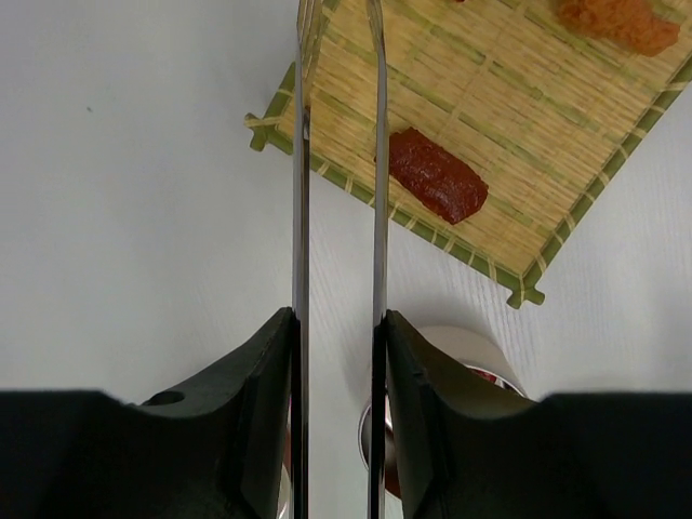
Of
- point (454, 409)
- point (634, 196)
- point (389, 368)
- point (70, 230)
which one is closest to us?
point (454, 409)

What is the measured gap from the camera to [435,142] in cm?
27.4

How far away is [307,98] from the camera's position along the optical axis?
0.869 feet

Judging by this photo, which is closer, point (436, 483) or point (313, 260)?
point (436, 483)

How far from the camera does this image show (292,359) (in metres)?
0.129

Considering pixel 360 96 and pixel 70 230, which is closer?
pixel 360 96

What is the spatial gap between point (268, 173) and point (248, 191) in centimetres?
2.0

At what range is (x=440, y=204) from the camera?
0.881ft

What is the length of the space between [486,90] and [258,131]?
144 mm

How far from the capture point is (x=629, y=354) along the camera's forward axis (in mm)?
305

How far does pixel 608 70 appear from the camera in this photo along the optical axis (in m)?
0.251

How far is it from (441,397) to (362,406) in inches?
11.23

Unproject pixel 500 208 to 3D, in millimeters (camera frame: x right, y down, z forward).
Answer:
(101, -37, 279)

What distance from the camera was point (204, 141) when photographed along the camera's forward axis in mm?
293

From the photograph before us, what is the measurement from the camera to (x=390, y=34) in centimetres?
25.9

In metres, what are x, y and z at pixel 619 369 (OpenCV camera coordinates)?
(0.202, 0.079, 0.310)

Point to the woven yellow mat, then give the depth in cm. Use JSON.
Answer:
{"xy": [486, 141], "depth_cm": 27.1}

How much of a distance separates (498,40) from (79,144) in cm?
29.5
